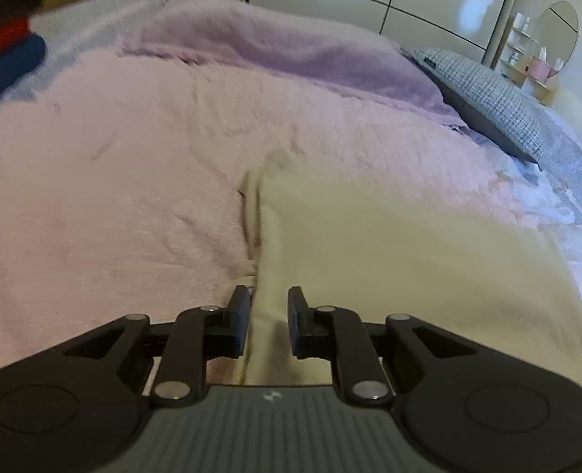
How far into the scene is pixel x=149, y=278, counting from the camera (inches)?
=> about 8 inches
Does pixel x=518, y=174 sit beyond the 20 inches mark from the camera? Reply YES or NO.
=> YES
Let me know the depth of pixel x=222, y=212. Report lengths in inches.
=> about 11 inches
Can you measure pixel x=222, y=212 to pixel x=392, y=120 (inches)?
=> about 17 inches
